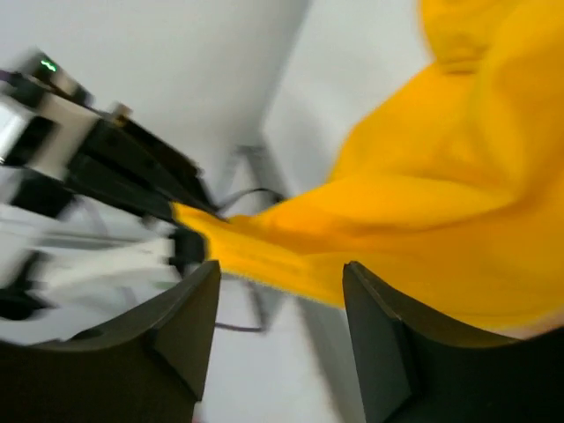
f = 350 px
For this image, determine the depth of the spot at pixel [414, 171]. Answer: approximately 32.6 cm
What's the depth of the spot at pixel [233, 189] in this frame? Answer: approximately 83.4 cm
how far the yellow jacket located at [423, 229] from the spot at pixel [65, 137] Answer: approximately 27.0 cm
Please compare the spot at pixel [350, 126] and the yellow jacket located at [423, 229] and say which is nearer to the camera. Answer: the yellow jacket located at [423, 229]
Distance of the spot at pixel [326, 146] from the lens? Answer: approximately 50.3 cm
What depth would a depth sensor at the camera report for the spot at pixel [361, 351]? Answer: approximately 11.6 cm
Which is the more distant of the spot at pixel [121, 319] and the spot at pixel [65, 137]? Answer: the spot at pixel [65, 137]
